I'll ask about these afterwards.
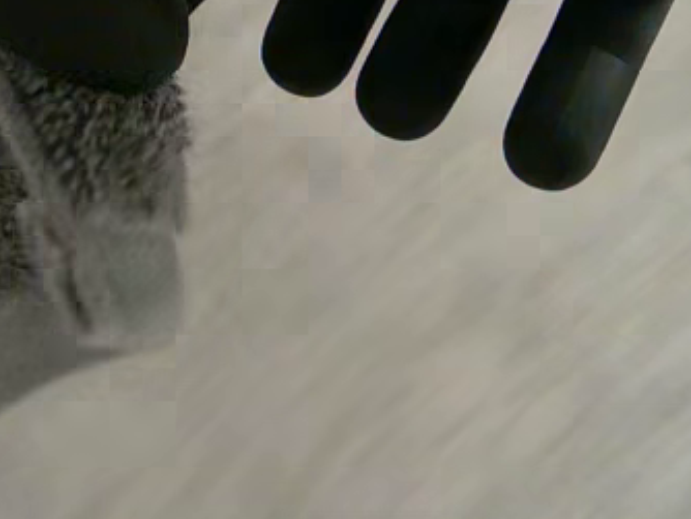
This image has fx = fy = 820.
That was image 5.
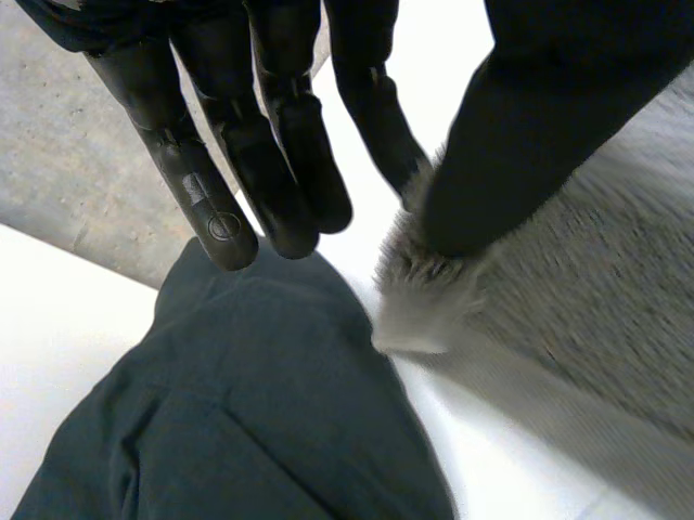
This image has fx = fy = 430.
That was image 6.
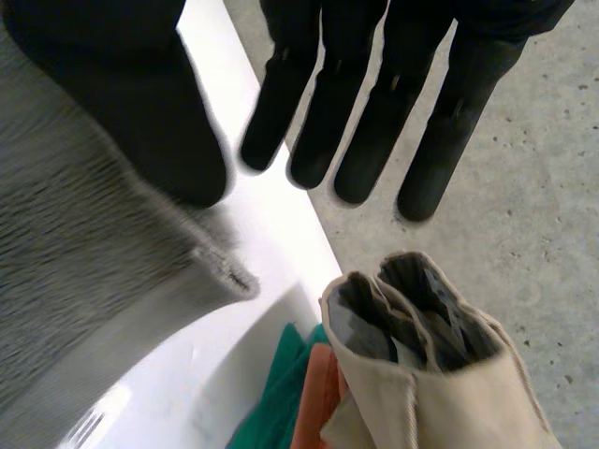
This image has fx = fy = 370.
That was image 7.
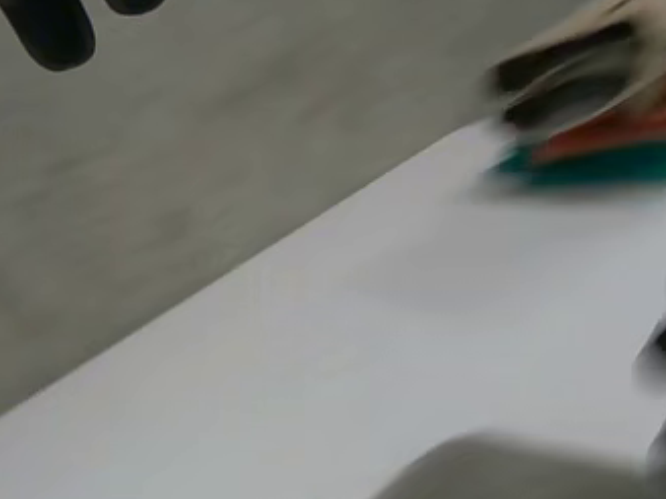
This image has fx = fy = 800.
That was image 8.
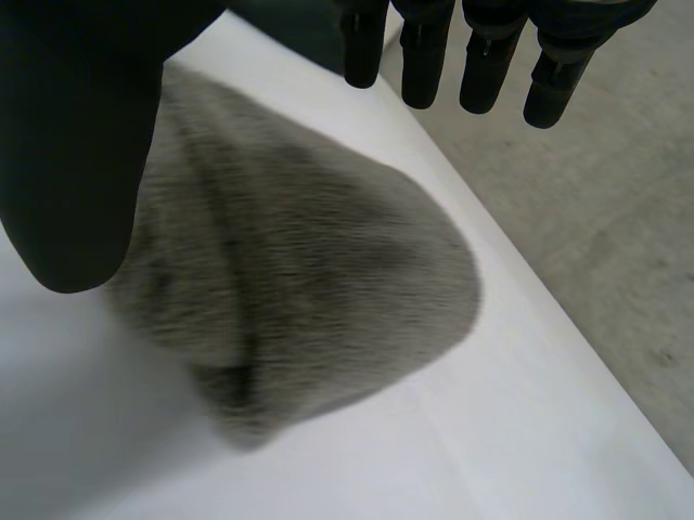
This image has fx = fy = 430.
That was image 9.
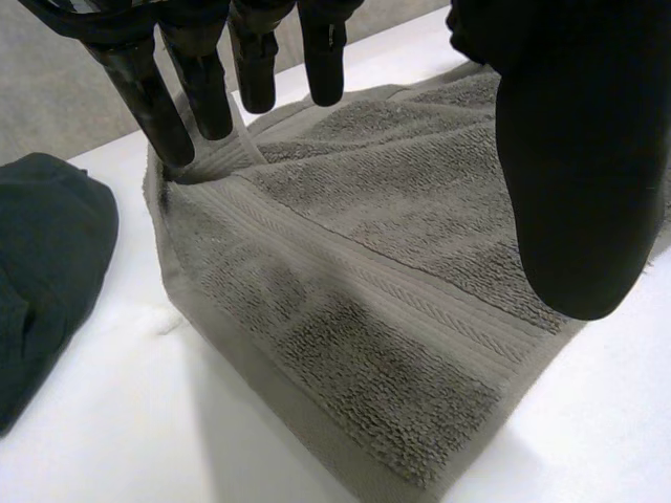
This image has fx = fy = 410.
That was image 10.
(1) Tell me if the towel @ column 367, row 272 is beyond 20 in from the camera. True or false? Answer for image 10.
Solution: false
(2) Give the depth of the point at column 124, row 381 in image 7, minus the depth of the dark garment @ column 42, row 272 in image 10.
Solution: -5.3 in
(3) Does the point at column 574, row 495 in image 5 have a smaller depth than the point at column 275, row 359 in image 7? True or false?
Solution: false
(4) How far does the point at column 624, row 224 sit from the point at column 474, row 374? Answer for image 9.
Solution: 19.2 in
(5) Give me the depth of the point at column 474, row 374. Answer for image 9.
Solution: 12.8 in
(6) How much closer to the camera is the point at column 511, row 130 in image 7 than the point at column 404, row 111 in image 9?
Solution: 15.1 in
